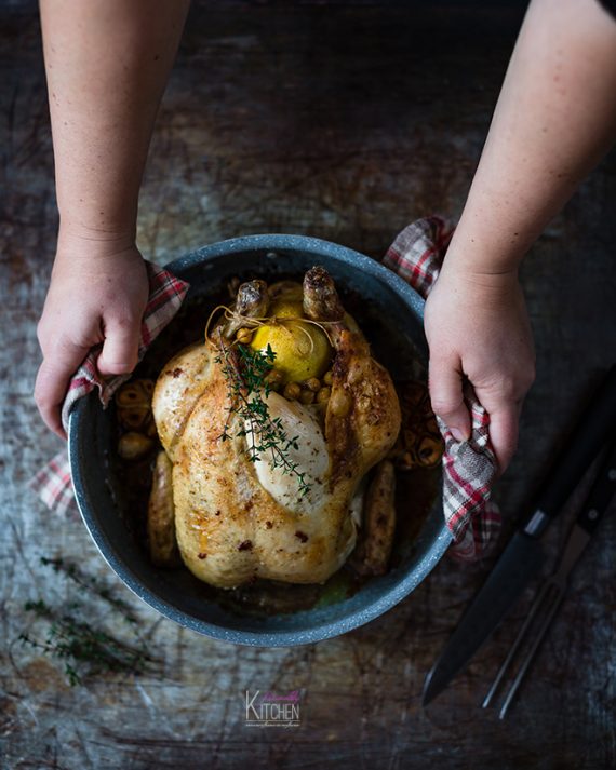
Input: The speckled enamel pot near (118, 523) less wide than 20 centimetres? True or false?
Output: False.
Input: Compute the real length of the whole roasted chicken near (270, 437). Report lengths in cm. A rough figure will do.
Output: 22
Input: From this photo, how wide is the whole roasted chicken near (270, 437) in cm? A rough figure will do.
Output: 15
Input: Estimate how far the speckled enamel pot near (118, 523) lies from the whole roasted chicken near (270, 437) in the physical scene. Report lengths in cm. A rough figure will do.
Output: 15
